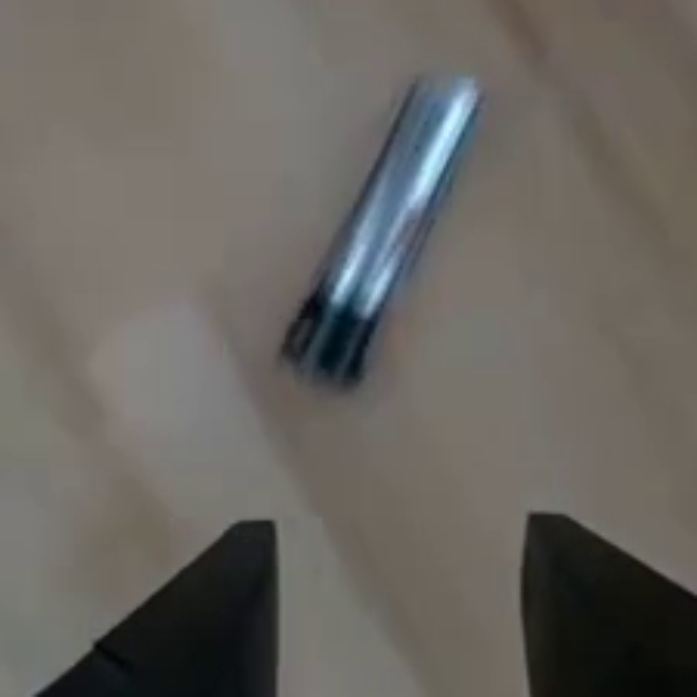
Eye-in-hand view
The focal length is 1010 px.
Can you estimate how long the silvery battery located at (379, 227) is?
5.0 cm
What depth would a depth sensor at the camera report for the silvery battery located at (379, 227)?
15.3 cm
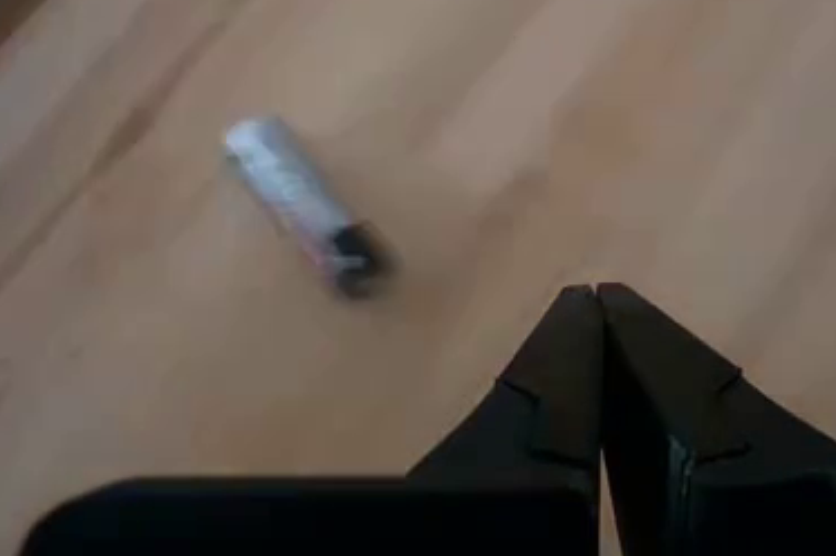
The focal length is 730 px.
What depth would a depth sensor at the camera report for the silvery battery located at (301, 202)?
17.9 cm
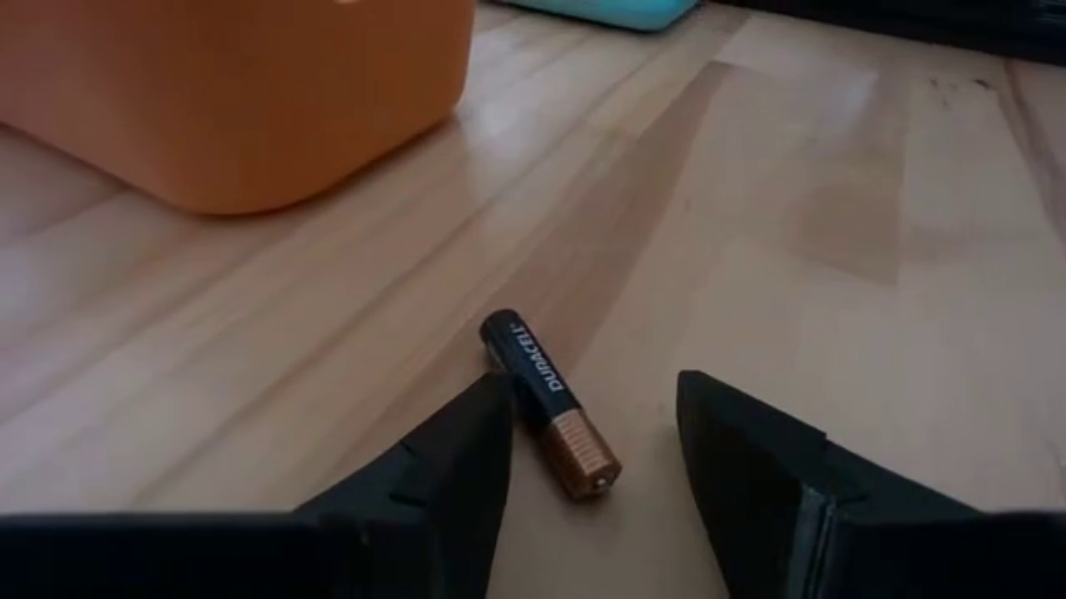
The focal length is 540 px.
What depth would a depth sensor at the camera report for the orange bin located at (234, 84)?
12.0 cm
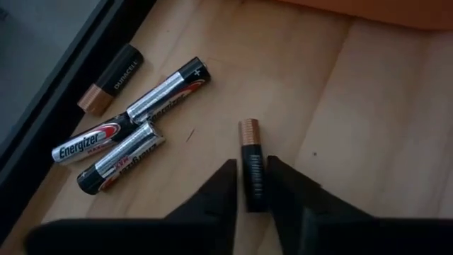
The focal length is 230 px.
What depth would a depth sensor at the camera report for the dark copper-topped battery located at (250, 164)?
10.1 cm
